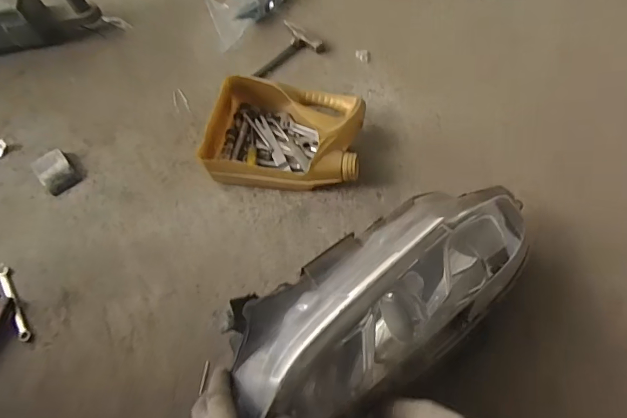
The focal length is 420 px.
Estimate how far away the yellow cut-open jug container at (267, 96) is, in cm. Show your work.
Edge pixels: (204, 131), (360, 130)
Physical size ≈ 30.7 cm
Size in pixels = √((360 − 204)² + (131 − 130)²) = 156 px
Distance = focal length × physical size / size in pixels = 420 × 30.7 / 156 = 82.7 cm
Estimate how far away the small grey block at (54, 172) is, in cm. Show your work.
Edge pixels: (44, 154), (69, 189)
Physical size ≈ 8.6 cm
Size in pixels = √((69 − 44)² + (189 − 154)²) = 43 px
Distance = focal length × physical size / size in pixels = 420 × 8.6 / 43 = 84.0 cm
